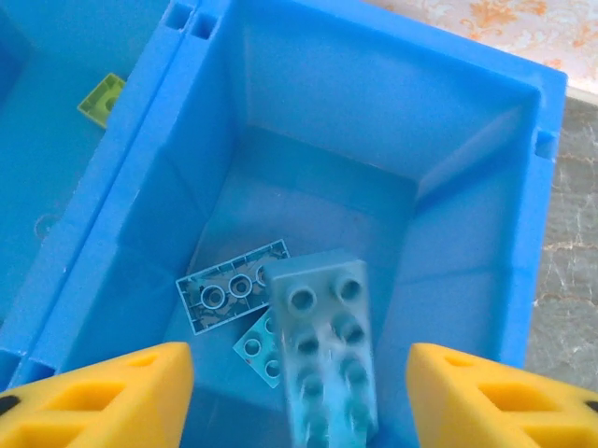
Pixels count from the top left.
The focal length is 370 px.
Query: Give me the depth of the point at [238, 211].
Result: Around 0.236 m
Query: Which is closest to the camera between the point at [303, 108] and the point at [196, 172]?
Result: The point at [196, 172]
Query: What distance separates the point at [595, 131] from the camera?
Result: Around 0.285 m
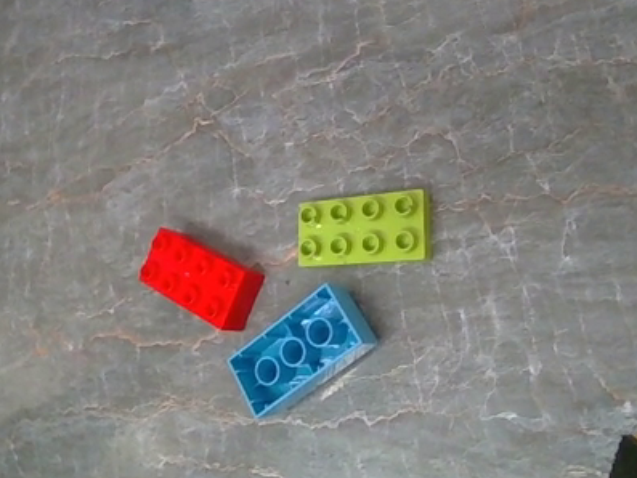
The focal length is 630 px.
Query: Give me the depth of the point at [271, 222].
Result: Around 0.326 m
Query: What distance separates the point at [344, 401] from the camera?
Result: Around 0.292 m
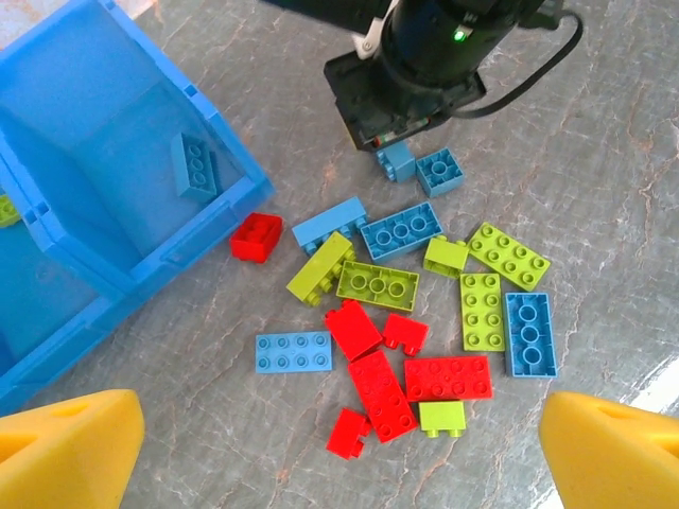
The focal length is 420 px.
Query: Give me the depth of the point at [146, 50].
Result: Around 0.343 m
Query: What distance separates the point at [366, 95] from the camera?
Result: Around 0.284 m
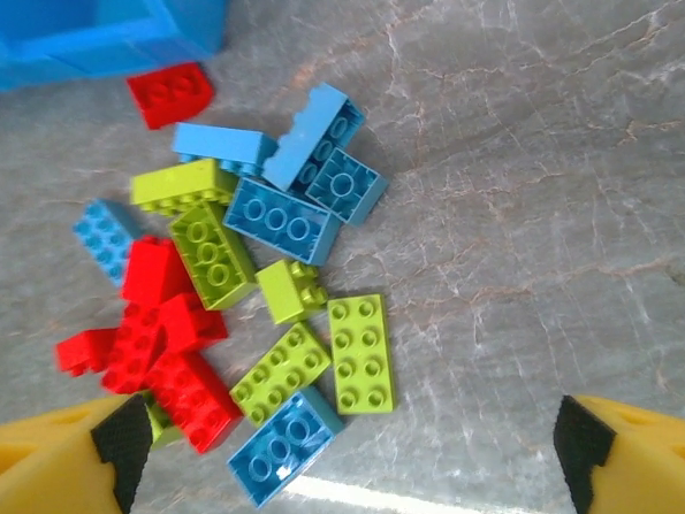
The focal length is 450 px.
Query: Give me the depth of the point at [397, 336].
Result: Around 0.254 m
Query: What distance separates the point at [364, 90] from the camera?
Result: Around 0.274 m
